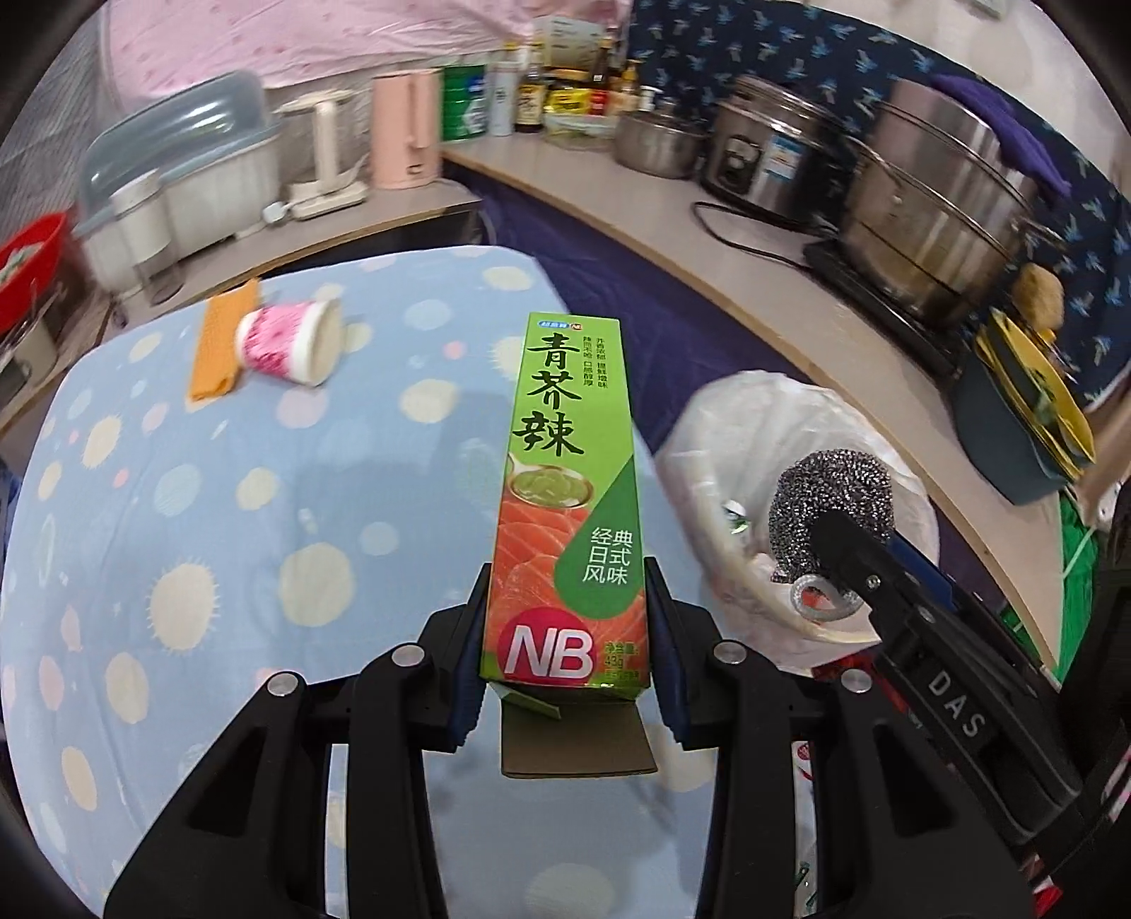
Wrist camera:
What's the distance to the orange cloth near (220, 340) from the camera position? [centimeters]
30.2

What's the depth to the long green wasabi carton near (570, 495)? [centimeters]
11.6

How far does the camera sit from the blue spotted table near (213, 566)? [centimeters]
21.0

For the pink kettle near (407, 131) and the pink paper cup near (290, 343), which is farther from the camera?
pink kettle

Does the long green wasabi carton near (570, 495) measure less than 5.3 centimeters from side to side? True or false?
true

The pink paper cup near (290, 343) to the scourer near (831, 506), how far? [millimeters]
359

